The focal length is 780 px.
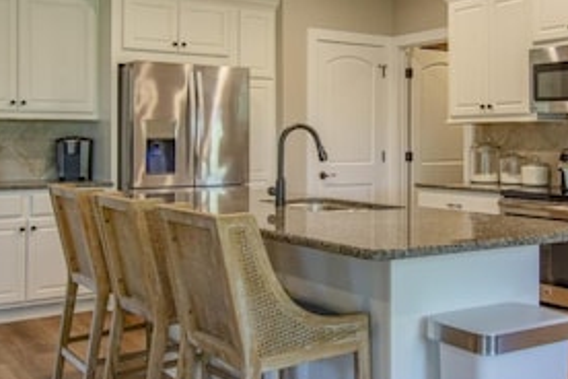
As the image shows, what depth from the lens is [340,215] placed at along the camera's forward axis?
9.87ft

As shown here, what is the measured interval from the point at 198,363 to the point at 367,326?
4.04 ft

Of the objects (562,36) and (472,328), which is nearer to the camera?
(472,328)

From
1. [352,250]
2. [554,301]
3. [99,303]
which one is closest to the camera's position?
[352,250]

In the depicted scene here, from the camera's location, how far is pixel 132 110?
5.30 metres

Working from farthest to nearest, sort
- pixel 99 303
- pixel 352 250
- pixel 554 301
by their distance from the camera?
1. pixel 554 301
2. pixel 99 303
3. pixel 352 250

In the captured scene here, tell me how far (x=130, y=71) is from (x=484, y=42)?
233 cm

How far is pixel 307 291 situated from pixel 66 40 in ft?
11.3

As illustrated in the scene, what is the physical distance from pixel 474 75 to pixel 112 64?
2.42 meters

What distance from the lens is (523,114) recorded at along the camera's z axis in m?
4.69

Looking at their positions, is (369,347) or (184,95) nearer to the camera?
(369,347)

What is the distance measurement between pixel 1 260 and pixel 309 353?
337cm

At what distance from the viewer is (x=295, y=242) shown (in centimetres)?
233

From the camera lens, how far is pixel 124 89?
5.33 metres

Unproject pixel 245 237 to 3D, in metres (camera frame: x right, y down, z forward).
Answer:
(-0.10, 0.13, 2.22)

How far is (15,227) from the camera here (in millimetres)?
5183

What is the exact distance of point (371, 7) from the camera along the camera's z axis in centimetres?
628

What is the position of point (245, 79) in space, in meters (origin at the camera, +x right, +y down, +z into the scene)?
(-0.26, -0.80, 5.72)

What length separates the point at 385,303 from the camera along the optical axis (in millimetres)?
2349

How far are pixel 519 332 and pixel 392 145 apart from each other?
425cm

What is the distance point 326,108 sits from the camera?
6060mm

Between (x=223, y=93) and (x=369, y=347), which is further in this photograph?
(x=223, y=93)

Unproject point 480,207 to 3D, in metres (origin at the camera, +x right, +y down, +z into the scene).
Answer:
(1.21, 0.11, 4.71)
